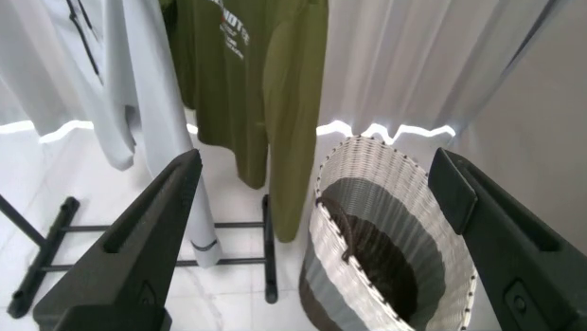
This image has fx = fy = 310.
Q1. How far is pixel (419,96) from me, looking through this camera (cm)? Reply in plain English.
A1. Pixel (419,96) appears at a camera distance of 151.4 centimetres.

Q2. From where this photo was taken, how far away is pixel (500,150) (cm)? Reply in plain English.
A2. Pixel (500,150) lies at roughly 129.1 centimetres from the camera.

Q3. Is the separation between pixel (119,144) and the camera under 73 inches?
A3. yes

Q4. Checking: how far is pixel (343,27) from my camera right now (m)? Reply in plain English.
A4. Pixel (343,27) sits 1.222 metres from the camera.

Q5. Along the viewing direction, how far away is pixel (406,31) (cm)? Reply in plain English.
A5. In camera coordinates, pixel (406,31) has a depth of 125.7 centimetres.

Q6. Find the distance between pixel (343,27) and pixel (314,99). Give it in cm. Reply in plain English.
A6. The straight-line distance between pixel (343,27) and pixel (314,99) is 90.8 centimetres.

